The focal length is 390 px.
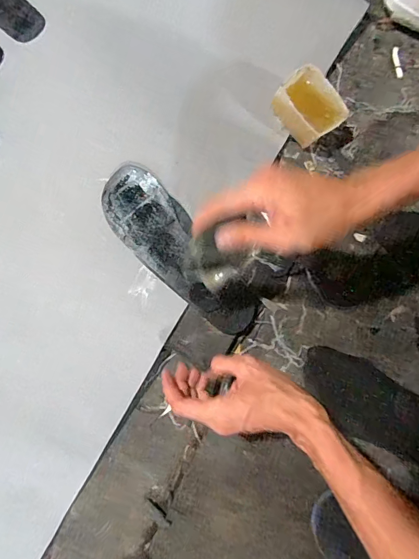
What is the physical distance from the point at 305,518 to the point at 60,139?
61.1 centimetres

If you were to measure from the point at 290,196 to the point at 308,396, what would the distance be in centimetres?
20.9

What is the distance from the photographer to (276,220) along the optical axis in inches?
14.65

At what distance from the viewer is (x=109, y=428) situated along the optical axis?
21.03 inches

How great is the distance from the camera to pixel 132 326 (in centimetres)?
53.1

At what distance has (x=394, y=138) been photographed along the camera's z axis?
615mm

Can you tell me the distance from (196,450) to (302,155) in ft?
1.504

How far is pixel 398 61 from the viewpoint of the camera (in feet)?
2.134

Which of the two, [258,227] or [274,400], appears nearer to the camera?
[258,227]

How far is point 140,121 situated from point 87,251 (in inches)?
8.18

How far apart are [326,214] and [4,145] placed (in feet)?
1.599

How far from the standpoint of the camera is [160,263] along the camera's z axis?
52.7cm

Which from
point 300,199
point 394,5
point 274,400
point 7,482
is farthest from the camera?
point 394,5

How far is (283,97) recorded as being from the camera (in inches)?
22.44

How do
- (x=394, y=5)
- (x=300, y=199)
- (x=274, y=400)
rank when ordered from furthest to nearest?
1. (x=394, y=5)
2. (x=274, y=400)
3. (x=300, y=199)

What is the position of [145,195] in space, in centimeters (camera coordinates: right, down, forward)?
(-9.1, -12.0, 53.6)

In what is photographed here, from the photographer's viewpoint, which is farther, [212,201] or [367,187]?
[212,201]

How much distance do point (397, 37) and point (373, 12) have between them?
0.058m

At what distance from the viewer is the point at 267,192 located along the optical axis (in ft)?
1.205

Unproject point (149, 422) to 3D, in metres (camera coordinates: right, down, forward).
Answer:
(-0.084, 0.191, 0.540)

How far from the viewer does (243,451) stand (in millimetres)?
539

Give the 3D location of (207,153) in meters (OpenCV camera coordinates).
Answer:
(-0.005, -0.189, 0.571)
